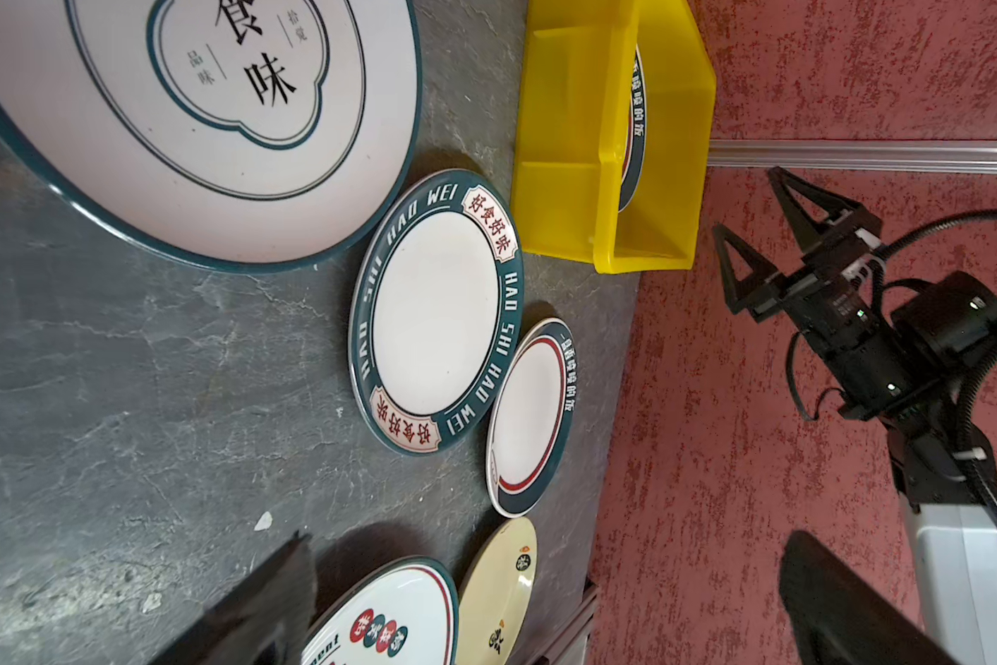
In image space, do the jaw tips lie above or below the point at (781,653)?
Above.

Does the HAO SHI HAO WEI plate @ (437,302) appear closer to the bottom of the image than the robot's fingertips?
No.

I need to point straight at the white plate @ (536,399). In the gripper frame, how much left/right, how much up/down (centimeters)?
0.7 cm to the left / 22.7 cm down.

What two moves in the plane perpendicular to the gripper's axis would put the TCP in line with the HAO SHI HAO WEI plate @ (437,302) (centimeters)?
7.2 cm to the left / 6.7 cm down.

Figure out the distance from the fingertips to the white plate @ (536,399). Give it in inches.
About 15.8 in.

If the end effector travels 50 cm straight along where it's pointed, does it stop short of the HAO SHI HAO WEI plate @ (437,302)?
No.

